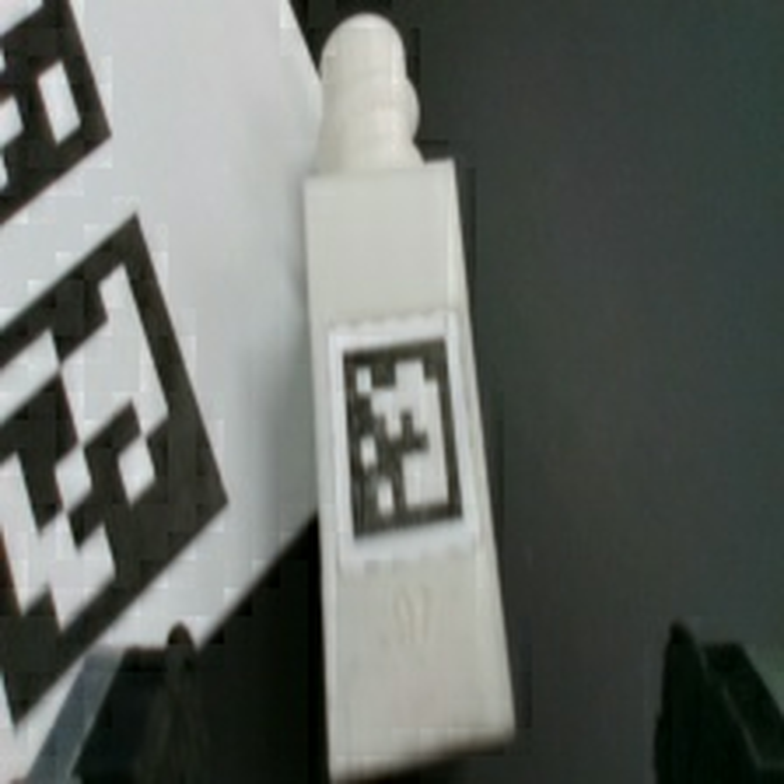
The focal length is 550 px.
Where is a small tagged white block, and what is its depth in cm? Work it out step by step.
Pixel: (414, 638)
Endpoints: (317, 399), (474, 391)
Span in the image = sqrt((474 - 317)**2 + (399 - 391)**2) = 157 px
Real span ~ 2.9 cm
Depth = focal length * real span / span in the image = 550 * 2.9 / 157 = 10.2 cm
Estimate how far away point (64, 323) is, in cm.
13.0
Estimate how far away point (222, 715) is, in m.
0.117
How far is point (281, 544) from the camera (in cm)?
12.4
